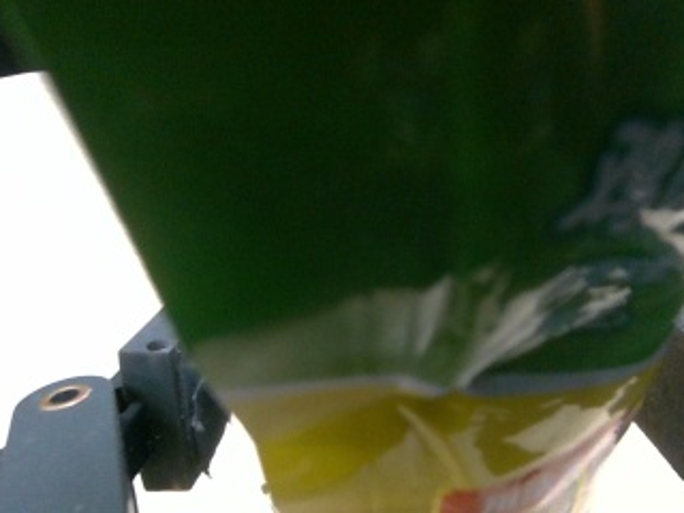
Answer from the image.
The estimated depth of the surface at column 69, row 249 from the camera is 256 mm.
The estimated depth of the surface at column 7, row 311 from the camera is 214 mm.
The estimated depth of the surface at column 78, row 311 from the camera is 213 mm.
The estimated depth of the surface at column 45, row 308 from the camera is 214 mm.
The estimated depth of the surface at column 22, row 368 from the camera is 184 mm.
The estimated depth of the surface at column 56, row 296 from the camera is 222 mm.
